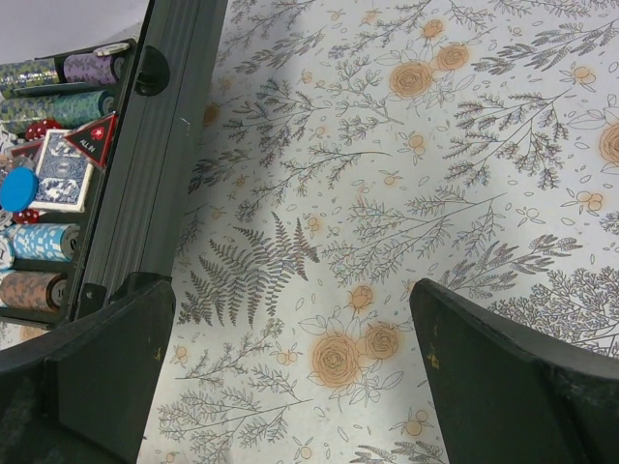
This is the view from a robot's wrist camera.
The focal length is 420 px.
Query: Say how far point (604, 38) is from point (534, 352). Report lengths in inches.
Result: approximately 14.9 in
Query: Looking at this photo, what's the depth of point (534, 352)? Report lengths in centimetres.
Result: approximately 8.2 cm
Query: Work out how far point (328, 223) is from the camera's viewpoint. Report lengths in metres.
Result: approximately 0.385 m
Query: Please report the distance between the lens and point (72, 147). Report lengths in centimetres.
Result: approximately 43.7 cm
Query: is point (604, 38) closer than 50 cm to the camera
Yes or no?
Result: yes
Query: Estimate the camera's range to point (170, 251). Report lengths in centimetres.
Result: approximately 24.8 cm
